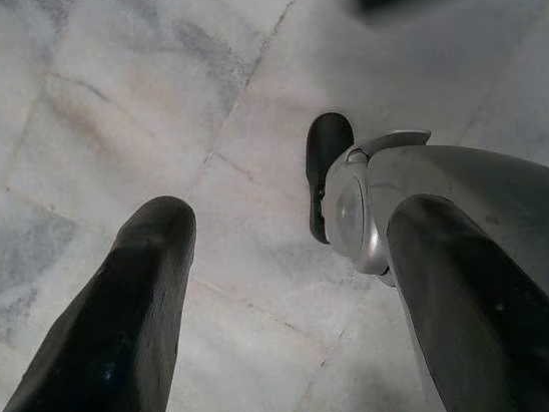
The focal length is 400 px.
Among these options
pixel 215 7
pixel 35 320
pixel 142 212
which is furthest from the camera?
pixel 35 320

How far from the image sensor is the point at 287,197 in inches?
23.89

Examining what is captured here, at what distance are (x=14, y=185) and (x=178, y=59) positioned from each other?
31.2cm

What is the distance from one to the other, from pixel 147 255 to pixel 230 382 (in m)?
0.644

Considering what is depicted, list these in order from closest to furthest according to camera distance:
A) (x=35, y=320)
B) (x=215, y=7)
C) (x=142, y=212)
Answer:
1. (x=142, y=212)
2. (x=215, y=7)
3. (x=35, y=320)

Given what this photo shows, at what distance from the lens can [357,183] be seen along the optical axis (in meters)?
0.320

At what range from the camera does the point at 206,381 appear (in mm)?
651

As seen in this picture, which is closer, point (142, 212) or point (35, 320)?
point (142, 212)

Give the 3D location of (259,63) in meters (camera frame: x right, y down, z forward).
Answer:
(-0.020, -0.200, 0.571)

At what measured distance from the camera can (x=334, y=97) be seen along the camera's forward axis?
1.907 feet

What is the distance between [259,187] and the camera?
0.603m

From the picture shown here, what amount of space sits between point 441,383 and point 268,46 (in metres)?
0.549

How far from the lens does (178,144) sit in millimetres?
590

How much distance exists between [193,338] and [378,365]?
0.294 m

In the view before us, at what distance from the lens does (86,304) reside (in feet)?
0.203

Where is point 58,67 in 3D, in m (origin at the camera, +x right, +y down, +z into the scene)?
(-0.306, -0.196, 0.565)

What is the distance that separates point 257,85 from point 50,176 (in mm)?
336

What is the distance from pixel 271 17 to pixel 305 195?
25.3 cm

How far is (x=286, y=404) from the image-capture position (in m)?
0.661

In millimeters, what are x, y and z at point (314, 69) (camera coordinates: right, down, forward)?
(56, -192, 574)

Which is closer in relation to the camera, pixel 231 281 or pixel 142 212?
pixel 142 212

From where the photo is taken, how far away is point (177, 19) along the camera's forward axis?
1.815 feet
